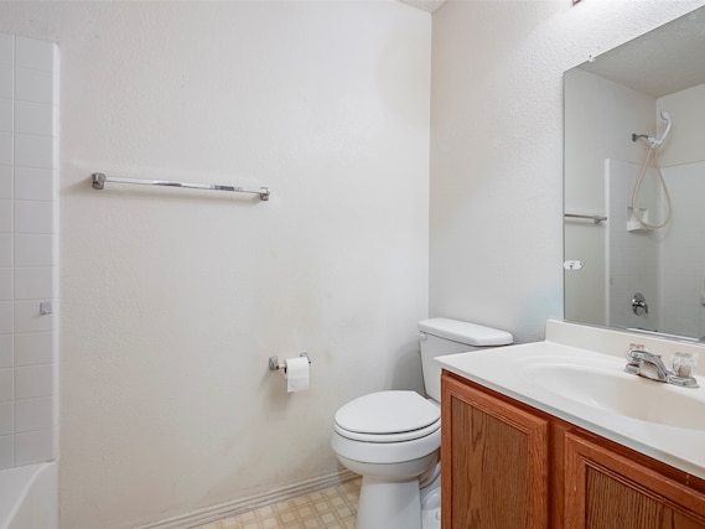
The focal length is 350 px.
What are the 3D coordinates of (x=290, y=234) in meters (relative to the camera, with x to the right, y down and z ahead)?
(-0.28, -0.13, 1.55)

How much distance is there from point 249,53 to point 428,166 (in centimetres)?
101

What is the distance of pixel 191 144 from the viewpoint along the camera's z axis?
54.4 inches

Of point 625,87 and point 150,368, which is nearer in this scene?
point 625,87

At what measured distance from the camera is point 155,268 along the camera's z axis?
1.33 metres

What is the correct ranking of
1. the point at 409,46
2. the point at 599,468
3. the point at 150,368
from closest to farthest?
the point at 599,468 < the point at 150,368 < the point at 409,46

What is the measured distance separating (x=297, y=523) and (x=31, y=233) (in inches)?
58.1

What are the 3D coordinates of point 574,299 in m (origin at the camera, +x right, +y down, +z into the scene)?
(0.77, 0.12, 1.21)

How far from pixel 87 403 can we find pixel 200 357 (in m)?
0.40

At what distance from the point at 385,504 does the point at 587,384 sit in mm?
808

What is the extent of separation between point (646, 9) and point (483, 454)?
136 cm

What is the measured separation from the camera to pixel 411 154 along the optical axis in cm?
183

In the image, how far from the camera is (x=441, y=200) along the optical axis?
1782 millimetres

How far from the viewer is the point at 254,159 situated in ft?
4.87

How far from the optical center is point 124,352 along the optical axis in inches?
50.8

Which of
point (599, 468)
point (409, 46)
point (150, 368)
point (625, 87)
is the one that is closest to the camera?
point (599, 468)

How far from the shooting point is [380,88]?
174cm

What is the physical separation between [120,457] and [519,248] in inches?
68.3

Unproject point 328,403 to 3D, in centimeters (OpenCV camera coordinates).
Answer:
(-11, 66, 164)

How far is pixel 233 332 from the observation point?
1452mm

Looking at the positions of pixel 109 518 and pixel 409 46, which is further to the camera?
pixel 409 46

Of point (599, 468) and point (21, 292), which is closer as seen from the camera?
point (599, 468)

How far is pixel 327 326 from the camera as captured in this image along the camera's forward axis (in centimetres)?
164
